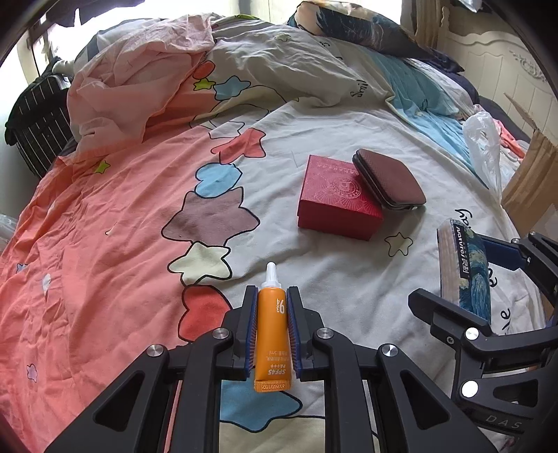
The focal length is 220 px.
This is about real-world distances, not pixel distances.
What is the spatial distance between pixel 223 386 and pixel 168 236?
143mm

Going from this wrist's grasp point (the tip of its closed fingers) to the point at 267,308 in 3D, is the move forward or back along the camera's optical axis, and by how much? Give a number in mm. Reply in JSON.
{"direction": "back", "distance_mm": 23}

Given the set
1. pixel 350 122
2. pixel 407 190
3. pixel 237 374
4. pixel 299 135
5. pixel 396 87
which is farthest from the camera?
pixel 396 87

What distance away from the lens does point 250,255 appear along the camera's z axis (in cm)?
17.5

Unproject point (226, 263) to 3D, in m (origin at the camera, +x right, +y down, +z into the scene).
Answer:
(-0.036, 0.020, 0.172)

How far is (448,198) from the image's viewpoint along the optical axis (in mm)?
203

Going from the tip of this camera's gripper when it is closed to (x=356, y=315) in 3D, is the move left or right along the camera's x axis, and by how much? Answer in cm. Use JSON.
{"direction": "right", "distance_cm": 6.3}

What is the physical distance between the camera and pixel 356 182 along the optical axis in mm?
173

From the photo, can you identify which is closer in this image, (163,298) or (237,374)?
(237,374)

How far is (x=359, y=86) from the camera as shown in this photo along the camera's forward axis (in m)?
0.316

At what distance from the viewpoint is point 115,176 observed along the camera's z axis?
239mm

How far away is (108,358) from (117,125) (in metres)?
0.372

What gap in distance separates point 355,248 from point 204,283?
0.420 feet

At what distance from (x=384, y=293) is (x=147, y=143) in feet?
1.295

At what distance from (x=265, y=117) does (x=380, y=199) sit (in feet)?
0.739

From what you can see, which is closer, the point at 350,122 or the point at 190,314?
the point at 190,314

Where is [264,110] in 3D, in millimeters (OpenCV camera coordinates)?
(-11, -232, 337)

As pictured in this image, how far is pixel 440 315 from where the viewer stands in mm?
76

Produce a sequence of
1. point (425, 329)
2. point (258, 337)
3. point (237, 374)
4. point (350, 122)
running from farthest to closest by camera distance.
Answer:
point (350, 122) > point (425, 329) > point (258, 337) > point (237, 374)

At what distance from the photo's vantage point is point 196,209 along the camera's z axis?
8.16 inches

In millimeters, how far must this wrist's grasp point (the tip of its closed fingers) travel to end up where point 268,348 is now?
40

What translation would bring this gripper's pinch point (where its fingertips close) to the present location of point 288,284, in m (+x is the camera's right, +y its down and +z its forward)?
(0.014, -0.001, 0.028)

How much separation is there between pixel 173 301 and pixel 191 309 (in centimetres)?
1.7

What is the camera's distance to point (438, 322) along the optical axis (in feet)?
0.242

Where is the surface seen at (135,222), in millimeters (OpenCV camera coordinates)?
(-143, -17, 195)

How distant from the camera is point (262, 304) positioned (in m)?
0.110

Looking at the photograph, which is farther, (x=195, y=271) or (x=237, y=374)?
(x=195, y=271)
